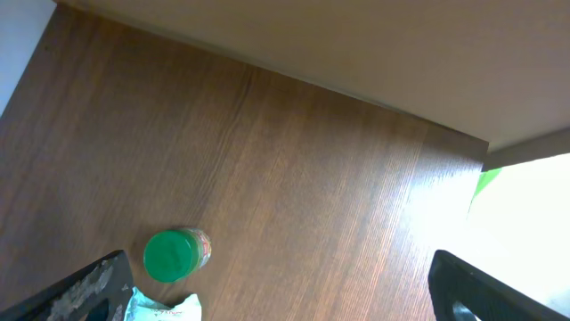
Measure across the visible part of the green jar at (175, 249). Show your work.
Physical span: about 6.3 cm
Edges: (166, 231), (188, 275)
Apparent span = sqrt((188 - 166)^2 + (275 - 231)^2) = 49 px
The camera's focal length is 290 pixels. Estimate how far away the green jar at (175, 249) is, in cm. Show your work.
Depth = focal length * physical span / apparent span = 290 * 6.3 / 49 = 37.3 cm
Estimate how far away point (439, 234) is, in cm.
43.3
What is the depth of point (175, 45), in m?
0.513
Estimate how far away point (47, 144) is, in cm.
50.3
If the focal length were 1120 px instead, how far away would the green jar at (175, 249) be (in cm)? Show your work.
Depth = focal length * physical span / apparent span = 1120 * 6.3 / 49 = 144.0 cm
